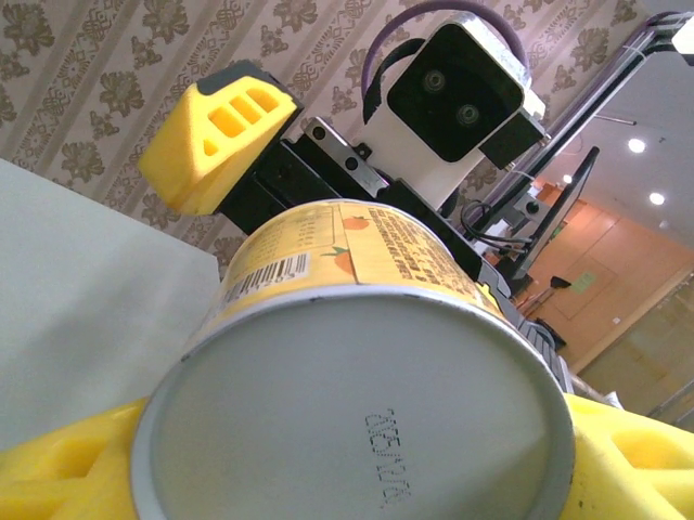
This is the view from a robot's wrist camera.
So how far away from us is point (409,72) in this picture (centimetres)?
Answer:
16.3 centimetres
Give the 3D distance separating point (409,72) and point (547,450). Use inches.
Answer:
5.6 inches
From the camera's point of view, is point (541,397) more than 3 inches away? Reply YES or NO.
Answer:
NO
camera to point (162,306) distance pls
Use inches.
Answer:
9.1 inches
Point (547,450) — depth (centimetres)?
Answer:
6.3 centimetres
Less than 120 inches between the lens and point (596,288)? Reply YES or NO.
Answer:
NO
